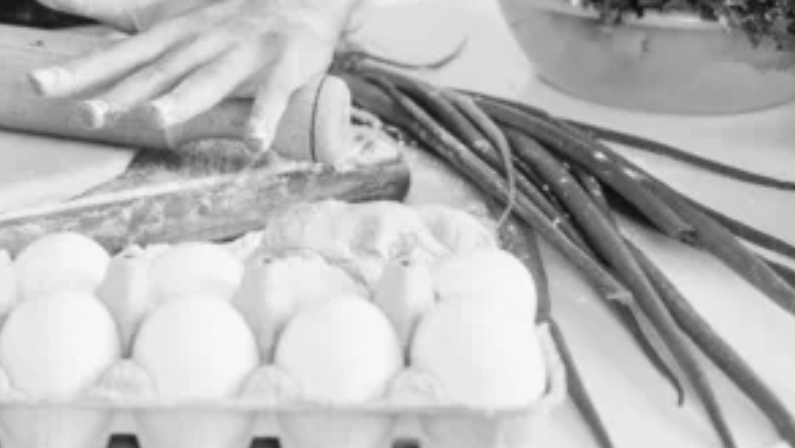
Which is more close to camera, point (123,164) or the egg at (478,354)? Use a full sentence.

Between the egg at (478,354) and point (123,164), the nearer to the camera turns out to be the egg at (478,354).

how much further back is point (283,12) compared to the cardboard egg carton at (253,403)
(in centimeters) A rough figure will do. Use a full sentence.

The extra depth of point (283,12) over the cardboard egg carton at (253,403) is 29 centimeters.

depth of point (31,145)
(in centimeters) A rough figure will do. Use a full sentence.

From the viewpoint of this photo, point (31,145) is 142 centimeters away.

